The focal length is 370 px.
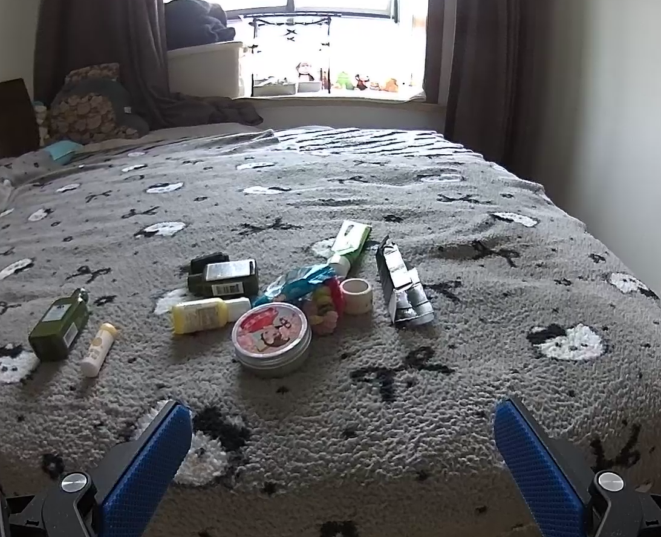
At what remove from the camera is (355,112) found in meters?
1.755

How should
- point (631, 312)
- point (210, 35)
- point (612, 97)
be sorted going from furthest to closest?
point (210, 35) > point (612, 97) > point (631, 312)

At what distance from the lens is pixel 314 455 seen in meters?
0.242

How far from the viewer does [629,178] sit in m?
1.050

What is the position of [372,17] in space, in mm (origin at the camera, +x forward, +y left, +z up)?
(2087, -264, 1697)

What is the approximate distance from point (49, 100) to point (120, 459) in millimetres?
2155

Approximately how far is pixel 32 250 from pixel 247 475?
0.645 metres

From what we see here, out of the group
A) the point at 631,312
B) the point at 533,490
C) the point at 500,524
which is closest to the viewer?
the point at 533,490

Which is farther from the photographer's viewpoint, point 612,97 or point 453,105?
point 453,105

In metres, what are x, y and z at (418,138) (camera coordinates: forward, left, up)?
(1.295, -0.319, 0.486)

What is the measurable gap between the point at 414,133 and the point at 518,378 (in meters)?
1.259

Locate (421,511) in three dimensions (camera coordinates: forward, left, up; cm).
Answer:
(21.9, -6.5, -17.2)

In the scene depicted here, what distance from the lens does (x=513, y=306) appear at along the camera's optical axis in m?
0.391

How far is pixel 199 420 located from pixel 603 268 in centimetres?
57.9

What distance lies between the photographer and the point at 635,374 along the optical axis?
27.4cm

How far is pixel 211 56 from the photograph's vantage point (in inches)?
62.35

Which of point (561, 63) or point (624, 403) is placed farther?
point (561, 63)

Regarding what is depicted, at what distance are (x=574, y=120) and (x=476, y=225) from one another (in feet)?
4.254

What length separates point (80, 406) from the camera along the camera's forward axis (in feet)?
0.855

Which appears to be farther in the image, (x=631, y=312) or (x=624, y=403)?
(x=631, y=312)

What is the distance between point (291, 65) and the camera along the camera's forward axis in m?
2.163

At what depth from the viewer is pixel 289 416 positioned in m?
0.267

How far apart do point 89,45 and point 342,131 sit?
4.669 ft
